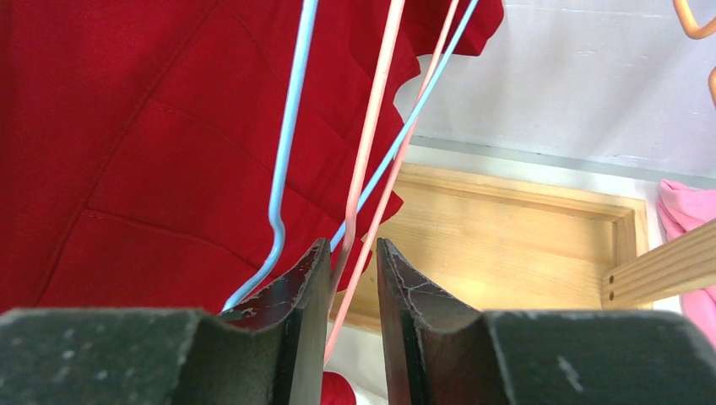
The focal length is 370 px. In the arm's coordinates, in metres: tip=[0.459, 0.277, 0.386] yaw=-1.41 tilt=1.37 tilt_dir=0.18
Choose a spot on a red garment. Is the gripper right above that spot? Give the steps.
Red garment: pixel (143, 82)
Spot straight below the gripper: (391, 346)
Error right in the image ≈ -0.063 m
Error up in the image ≈ 0.040 m
Image right, in the arm's axes = (cos(yaw), sin(yaw)) = (cos(-1.41), sin(-1.41)) = (0.160, -0.987)
Image up, in the arm's axes = (-sin(yaw), cos(yaw)) = (0.987, 0.160)
Move = error right × image right + error up × image up = -0.063 × (0.160, -0.987) + 0.040 × (0.987, 0.160) = (0.029, 0.069) m
Target = tip + move = (0.459, 0.277) + (0.029, 0.069) = (0.488, 0.346) m
Distance to move = √(0.029² + 0.069²) = 0.075 m
Lined up (within 0.02 m)? 0.075 ≥ 0.02, so no
